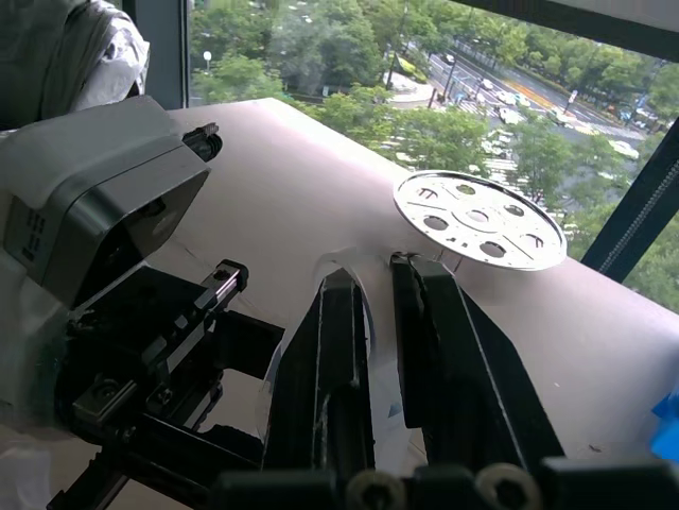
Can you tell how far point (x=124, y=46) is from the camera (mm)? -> 814 mm.
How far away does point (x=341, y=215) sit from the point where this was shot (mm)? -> 530 mm.
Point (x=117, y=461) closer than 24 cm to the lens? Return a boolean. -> True
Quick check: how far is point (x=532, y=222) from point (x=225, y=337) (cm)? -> 46.4 cm.
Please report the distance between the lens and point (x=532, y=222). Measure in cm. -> 51.3 cm.
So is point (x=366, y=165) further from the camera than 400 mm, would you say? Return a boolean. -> True
